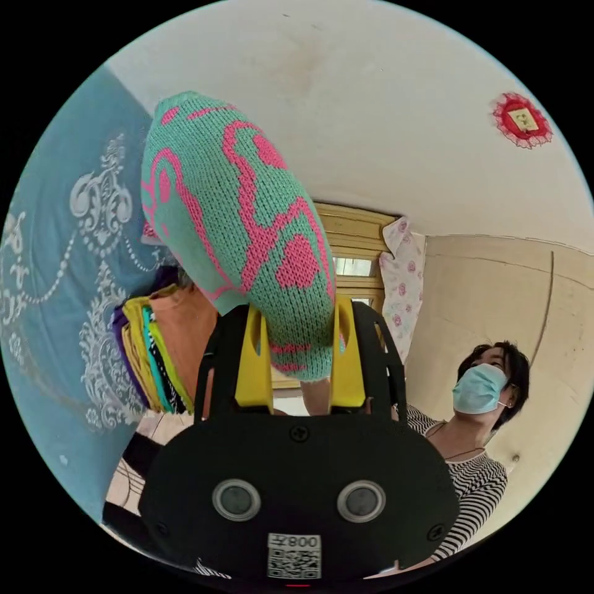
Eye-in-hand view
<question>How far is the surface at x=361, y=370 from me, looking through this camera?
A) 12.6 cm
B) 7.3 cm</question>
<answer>B</answer>
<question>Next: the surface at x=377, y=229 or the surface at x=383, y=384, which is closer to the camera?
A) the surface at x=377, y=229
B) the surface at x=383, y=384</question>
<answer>B</answer>
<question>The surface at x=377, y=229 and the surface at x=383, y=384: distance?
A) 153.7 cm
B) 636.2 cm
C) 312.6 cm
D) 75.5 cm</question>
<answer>A</answer>
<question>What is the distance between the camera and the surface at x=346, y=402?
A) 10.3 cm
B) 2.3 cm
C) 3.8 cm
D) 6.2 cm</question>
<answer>D</answer>
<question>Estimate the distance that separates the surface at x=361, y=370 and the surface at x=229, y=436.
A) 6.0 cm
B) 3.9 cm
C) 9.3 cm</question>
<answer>A</answer>
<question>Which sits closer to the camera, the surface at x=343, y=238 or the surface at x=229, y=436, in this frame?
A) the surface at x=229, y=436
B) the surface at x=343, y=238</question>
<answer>A</answer>
